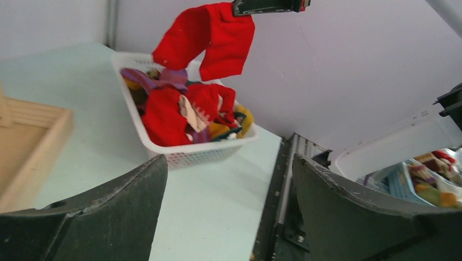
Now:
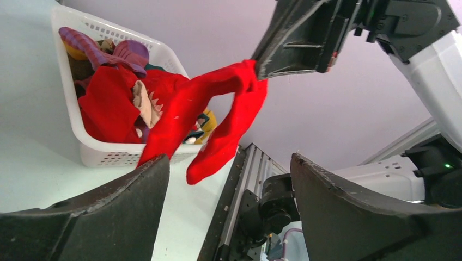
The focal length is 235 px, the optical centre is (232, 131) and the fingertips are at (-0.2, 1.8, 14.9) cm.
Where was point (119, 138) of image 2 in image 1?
[175, 143]
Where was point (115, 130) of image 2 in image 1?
[171, 137]
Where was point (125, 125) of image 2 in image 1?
[177, 132]
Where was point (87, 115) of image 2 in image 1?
[149, 129]
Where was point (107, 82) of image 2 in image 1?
[159, 102]
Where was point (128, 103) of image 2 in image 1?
[177, 114]
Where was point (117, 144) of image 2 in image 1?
[174, 148]
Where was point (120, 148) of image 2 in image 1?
[177, 150]
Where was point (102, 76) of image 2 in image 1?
[154, 98]
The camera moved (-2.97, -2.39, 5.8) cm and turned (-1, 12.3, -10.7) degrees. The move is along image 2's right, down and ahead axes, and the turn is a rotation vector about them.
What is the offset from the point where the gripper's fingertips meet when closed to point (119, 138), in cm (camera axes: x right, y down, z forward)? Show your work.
In image 1: (175, 143)
Lens distortion: small
With the camera's turn undone = (175, 143) rotated by (1, -12.3, 10.7) degrees = (117, 123)
Parallax in y = 123 - 138 = -15 px
Pixels from centre = 123 - 131 = -8 px
Depth = (focal length * move down - pixels from centre * move ahead) / parallax = (235 * (-2.39) - (-8) * 5.8) / (-15) = (-561.65 - (-46.4)) / (-15) = -515.25 / (-15) = 34.4 cm
Right of the camera ~ -16.7 cm
Down from the camera ~ 1.0 cm
From the fingertips = (right, down, depth) - fingertips = (-16.7, 1.0, 34.4) - (-0.2, 1.8, 14.9) = (-16.5, -0.8, 19.5) cm
Between the fingers? no
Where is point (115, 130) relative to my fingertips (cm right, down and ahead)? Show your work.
In image 1: (171, 137)
Lens distortion: small
With the camera's turn undone = (171, 137) rotated by (1, -12.3, 10.7) degrees = (114, 116)
Parallax in y = 116 - 130 = -14 px
Pixels from centre = 116 - 131 = -15 px
Depth = (focal length * move down - pixels from centre * move ahead) / parallax = (235 * (-2.39) - (-15) * 5.8) / (-14) = (-561.65 - (-87)) / (-14) = -474.65 / (-14) = 33.9 cm
Right of the camera = (x - centre x) * depth / focal length = (115 - 232) * 33.9 / 235 = -16.9 cm
Down from the camera = (y - centre y) * depth / focal length = (130 - 131) * 33.9 / 235 = -0.1 cm
From the fingertips = (right, down, depth) - fingertips = (-16.9, -0.1, 33.9) - (-0.2, 1.8, 14.9) = (-16.7, -1.9, 19.0) cm
Between the fingers? no
